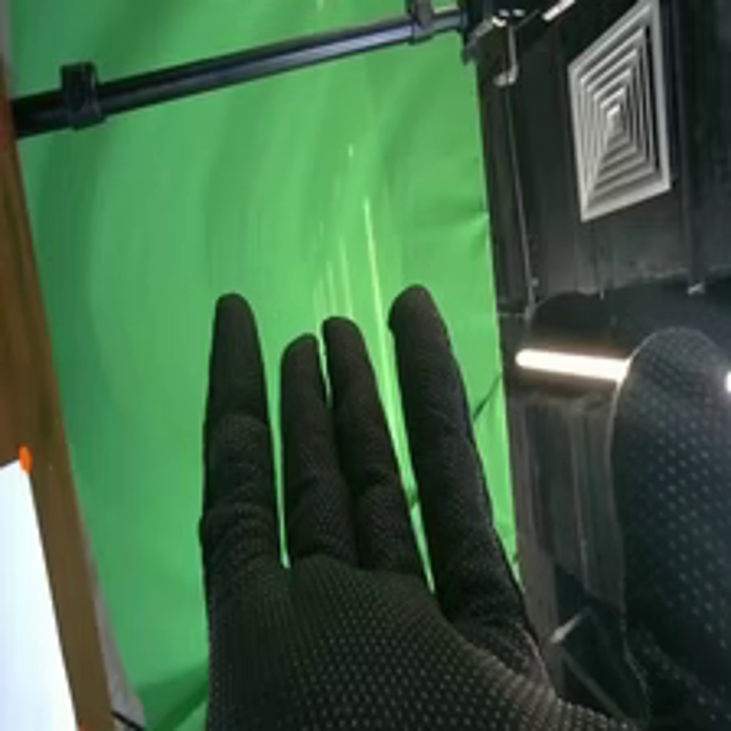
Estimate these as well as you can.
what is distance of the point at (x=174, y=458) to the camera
About 118.1 centimeters.
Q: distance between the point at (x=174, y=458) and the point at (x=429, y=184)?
They're about 100.3 centimeters apart.
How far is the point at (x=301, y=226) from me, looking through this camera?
The point at (x=301, y=226) sits about 124.6 centimeters away.
